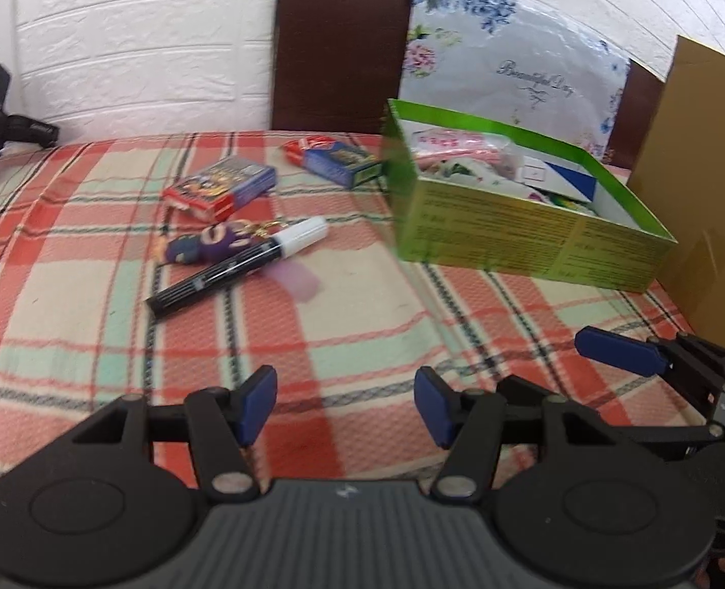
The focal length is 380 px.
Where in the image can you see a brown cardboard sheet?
(710, 187)

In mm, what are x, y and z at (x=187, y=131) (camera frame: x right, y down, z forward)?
(-237, -222, 445)

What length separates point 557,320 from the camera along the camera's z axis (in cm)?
26.3

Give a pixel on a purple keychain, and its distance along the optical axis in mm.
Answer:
[212, 245], 234 mm

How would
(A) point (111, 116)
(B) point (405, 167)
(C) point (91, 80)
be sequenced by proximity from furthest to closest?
1. (A) point (111, 116)
2. (C) point (91, 80)
3. (B) point (405, 167)

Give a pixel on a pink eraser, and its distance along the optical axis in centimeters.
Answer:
(298, 278), 25.2 centimeters

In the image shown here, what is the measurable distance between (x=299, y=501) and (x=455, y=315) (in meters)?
0.206

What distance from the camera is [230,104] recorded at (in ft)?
1.444

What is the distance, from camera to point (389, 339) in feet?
0.737

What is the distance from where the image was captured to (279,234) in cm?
25.0

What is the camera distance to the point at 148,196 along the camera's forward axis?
0.980 ft

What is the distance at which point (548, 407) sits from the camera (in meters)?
0.088

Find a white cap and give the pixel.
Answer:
(304,235)

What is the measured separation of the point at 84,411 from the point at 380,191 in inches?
12.16

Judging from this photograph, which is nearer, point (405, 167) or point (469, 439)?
point (469, 439)

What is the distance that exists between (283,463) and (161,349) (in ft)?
0.312

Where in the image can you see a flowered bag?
[517,59]

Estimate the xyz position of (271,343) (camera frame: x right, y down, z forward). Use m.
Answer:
(-0.051, 0.028, 0.210)

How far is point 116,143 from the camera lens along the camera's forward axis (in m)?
0.378

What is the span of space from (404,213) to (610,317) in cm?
20.2

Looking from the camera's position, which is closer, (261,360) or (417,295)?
(261,360)

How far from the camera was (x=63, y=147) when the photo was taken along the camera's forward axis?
360mm

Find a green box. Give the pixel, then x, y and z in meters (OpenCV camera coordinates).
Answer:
(532,243), at (0.133, -0.039, 0.275)
